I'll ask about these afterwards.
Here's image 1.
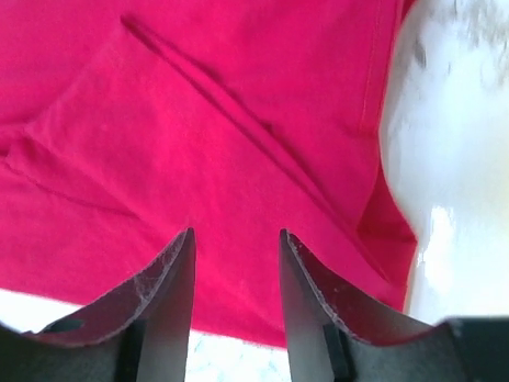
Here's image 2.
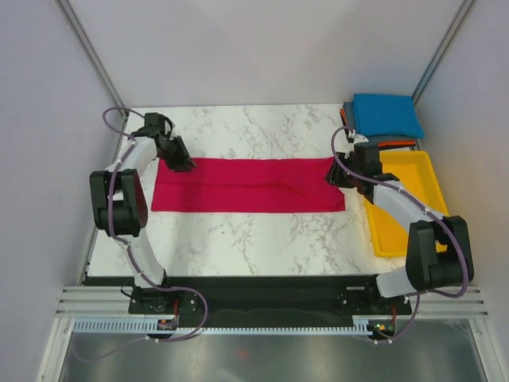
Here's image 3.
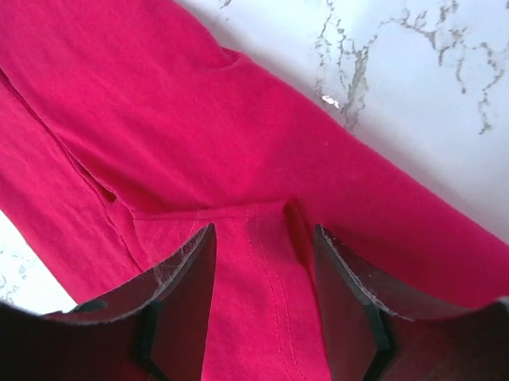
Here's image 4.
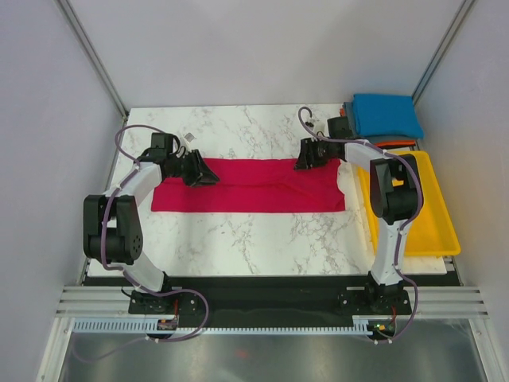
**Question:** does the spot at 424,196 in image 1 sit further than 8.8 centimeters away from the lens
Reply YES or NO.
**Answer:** YES

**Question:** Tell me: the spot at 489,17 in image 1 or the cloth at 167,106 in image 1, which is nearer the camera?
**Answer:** the spot at 489,17 in image 1

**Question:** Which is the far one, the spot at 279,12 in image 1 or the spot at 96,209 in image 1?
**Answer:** the spot at 96,209 in image 1

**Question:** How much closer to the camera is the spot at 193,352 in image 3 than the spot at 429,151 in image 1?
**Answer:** 9.8 centimeters

